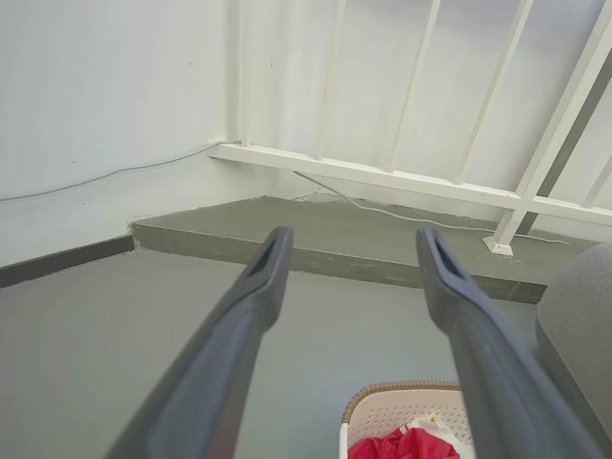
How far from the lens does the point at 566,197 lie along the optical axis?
925 mm

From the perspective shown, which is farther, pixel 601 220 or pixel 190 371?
pixel 601 220

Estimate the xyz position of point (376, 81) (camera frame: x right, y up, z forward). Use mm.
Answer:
(193, 409, 827)

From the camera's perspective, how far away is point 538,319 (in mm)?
610

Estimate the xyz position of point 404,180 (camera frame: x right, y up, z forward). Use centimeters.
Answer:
(25.4, 12.7, 77.9)

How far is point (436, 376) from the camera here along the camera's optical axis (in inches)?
23.32

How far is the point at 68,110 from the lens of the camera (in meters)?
0.586

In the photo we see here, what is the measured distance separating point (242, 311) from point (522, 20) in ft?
2.696

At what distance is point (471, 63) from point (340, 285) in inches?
25.85

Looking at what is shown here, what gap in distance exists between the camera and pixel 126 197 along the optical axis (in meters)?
0.737

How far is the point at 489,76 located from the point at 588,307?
1.957 feet

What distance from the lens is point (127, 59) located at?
59.5 cm

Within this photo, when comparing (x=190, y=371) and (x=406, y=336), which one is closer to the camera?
(x=190, y=371)

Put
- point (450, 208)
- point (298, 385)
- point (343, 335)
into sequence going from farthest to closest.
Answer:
1. point (450, 208)
2. point (343, 335)
3. point (298, 385)

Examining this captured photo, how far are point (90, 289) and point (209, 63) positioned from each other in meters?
0.544

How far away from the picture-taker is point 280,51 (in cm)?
76.8

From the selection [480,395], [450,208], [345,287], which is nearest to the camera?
[480,395]

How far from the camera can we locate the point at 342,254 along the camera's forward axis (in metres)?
0.775

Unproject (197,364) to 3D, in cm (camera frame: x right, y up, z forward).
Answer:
(-2.2, -2.7, 6.6)

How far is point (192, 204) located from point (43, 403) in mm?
496

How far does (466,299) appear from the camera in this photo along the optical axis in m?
0.072

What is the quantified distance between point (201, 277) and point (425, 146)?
0.692 meters

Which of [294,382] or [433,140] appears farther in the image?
[433,140]
